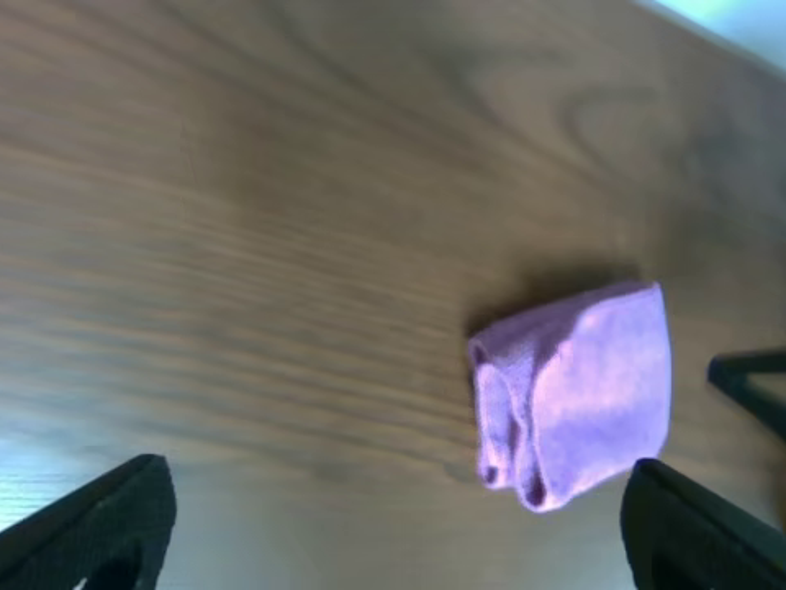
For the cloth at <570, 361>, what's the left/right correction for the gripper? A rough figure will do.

0.10 metres right.

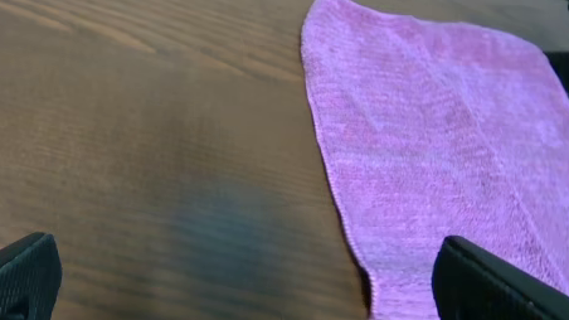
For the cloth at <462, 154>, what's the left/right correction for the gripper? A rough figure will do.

0.17 metres right.

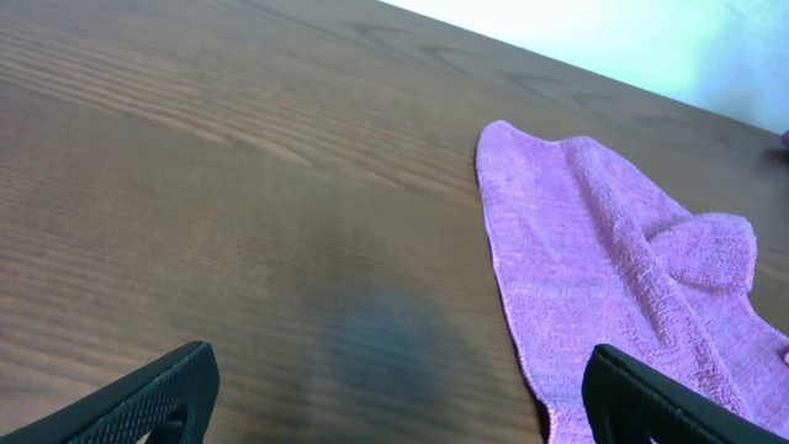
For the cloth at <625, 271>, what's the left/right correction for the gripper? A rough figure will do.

0.19 metres right.

